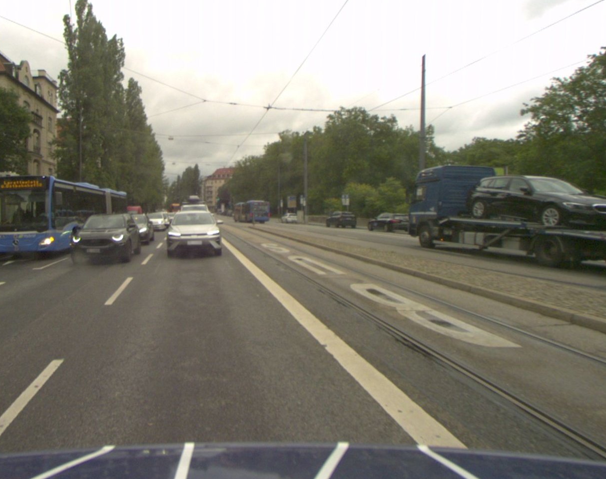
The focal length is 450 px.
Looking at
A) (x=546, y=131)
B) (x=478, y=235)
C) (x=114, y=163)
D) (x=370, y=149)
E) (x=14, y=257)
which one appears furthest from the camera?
(x=370, y=149)

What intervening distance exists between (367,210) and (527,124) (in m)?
26.4

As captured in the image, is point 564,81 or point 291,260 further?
point 564,81

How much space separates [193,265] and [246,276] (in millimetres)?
2562

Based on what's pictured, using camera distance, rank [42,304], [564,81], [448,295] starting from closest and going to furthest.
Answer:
[42,304] < [448,295] < [564,81]

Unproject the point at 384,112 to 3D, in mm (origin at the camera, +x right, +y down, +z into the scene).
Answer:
(11371, -19511, 74168)

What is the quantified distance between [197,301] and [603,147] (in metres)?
64.4

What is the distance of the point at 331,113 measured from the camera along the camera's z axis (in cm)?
7862

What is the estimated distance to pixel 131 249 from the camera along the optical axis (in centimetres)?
1328

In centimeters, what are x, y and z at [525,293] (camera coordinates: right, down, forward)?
(355, 89, 900)

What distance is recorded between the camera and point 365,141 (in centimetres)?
7477

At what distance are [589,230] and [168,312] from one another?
33.9ft

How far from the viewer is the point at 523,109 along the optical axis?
2292 inches

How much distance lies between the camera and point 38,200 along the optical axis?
13.8 m

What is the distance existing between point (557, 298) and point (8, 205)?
14743mm

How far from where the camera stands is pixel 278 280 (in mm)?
10430

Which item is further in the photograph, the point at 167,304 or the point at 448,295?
the point at 448,295

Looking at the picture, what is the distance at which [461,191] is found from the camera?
17.4 meters

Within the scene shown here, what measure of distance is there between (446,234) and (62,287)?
1314cm

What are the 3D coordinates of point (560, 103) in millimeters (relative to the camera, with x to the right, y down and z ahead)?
(25699, -14485, 55490)

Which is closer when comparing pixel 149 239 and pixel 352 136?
pixel 149 239

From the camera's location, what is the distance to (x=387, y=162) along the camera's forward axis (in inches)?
3133

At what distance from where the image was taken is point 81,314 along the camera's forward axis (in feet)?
22.6
